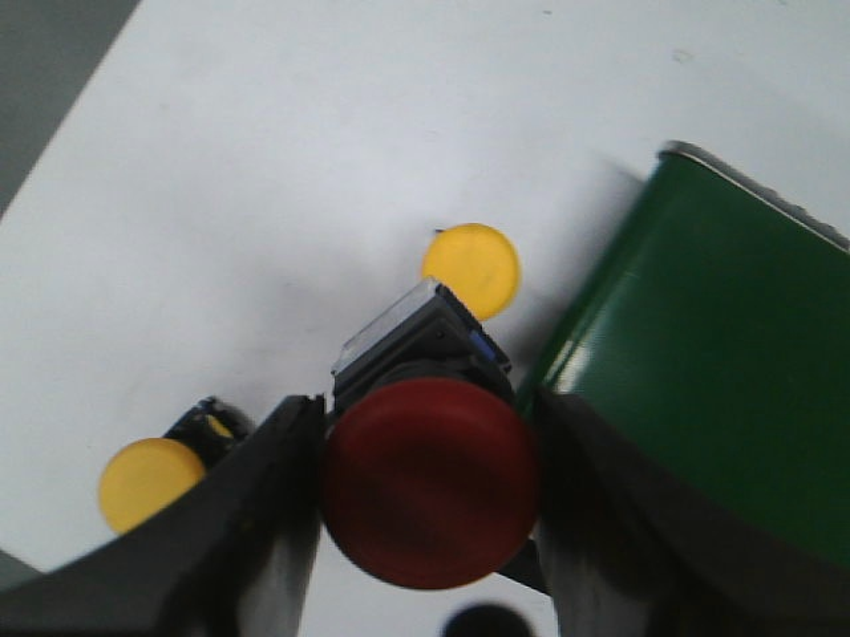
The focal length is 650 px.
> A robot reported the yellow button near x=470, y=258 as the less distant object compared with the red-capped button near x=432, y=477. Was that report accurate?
No
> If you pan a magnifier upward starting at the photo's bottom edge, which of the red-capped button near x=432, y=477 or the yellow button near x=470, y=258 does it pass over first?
The red-capped button
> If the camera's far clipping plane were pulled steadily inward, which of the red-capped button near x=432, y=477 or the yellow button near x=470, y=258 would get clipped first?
The yellow button
